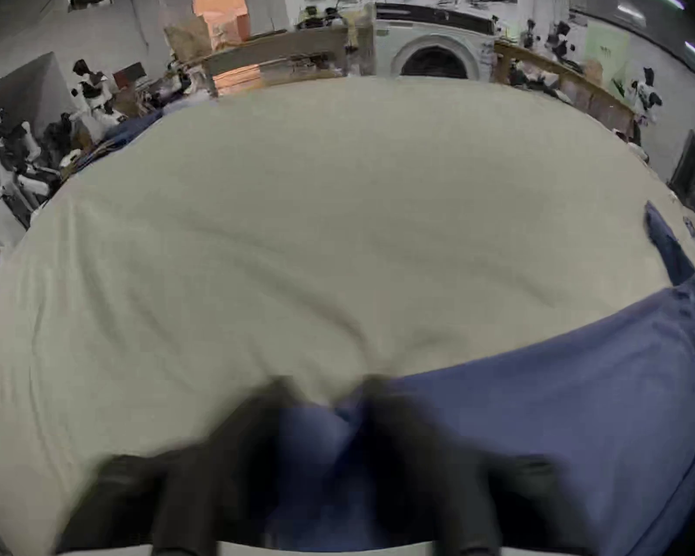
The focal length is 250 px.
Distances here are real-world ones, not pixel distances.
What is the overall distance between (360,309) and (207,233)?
145 millimetres

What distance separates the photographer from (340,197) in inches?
8.12

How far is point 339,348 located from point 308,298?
3.7cm

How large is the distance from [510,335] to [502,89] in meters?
0.849

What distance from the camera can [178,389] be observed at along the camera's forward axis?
116 mm

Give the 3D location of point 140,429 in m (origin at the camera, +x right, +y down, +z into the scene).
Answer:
(-0.125, 0.097, 0.098)

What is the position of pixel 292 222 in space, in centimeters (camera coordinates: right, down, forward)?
(-4.3, -4.4, 19.0)

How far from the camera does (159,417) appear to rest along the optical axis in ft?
0.342

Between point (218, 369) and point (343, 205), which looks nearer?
point (218, 369)

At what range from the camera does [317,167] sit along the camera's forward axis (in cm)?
23.8

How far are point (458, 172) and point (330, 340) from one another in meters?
0.212

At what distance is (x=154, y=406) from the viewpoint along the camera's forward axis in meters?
0.108

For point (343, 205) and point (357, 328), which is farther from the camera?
point (343, 205)

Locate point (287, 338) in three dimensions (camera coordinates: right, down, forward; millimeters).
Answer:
(-34, 35, 137)

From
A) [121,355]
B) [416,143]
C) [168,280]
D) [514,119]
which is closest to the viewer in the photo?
[121,355]

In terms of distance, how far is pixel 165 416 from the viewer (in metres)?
0.105

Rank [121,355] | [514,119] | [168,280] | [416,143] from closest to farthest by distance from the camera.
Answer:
[121,355] < [168,280] < [416,143] < [514,119]

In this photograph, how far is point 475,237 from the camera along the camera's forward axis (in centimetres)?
17.6

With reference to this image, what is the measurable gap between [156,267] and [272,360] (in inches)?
5.42

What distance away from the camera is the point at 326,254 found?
171 millimetres

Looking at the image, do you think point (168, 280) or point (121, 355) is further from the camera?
point (168, 280)

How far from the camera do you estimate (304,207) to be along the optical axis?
0.655ft

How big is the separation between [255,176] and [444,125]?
0.922 feet
